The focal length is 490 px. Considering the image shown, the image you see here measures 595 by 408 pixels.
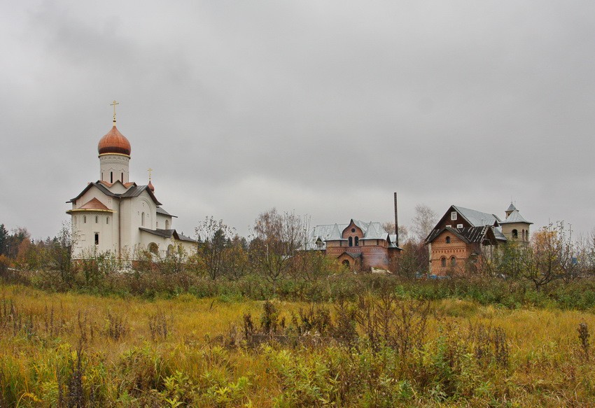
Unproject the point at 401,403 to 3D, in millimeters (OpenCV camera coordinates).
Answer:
(861, 1652, 4027)

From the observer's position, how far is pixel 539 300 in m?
12.3

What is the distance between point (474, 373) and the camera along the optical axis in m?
4.69

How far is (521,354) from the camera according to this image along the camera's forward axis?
616 centimetres

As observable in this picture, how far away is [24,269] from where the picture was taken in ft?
79.8

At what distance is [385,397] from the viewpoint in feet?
13.1

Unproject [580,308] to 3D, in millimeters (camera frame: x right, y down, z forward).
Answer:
(6851, 2541, 11766)

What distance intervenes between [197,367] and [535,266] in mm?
13171

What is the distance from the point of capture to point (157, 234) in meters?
43.3

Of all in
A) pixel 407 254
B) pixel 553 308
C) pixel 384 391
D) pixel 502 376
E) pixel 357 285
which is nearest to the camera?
pixel 384 391

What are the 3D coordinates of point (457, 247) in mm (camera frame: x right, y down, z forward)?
(13681, 3712, 41594)

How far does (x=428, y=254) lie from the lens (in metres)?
45.2

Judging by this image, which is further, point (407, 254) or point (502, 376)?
point (407, 254)

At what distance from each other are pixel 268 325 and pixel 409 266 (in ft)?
56.5

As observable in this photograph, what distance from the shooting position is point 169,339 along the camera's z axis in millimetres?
6781

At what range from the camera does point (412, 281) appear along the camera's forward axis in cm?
1608

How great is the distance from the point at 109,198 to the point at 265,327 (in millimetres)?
37935

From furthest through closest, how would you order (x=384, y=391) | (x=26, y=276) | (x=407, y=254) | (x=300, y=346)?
1. (x=407, y=254)
2. (x=26, y=276)
3. (x=300, y=346)
4. (x=384, y=391)

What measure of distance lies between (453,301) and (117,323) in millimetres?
8087

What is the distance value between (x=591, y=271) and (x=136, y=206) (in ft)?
114

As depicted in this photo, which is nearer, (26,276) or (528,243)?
(26,276)

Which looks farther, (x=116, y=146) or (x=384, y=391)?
(x=116, y=146)

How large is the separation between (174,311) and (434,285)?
7.45 metres
